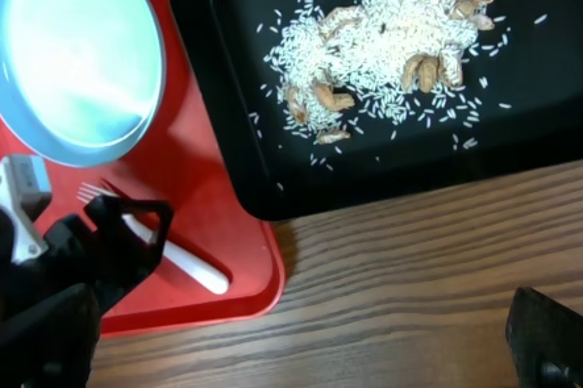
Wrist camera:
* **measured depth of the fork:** 14.6 inches
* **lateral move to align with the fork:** Left by 4.0 inches
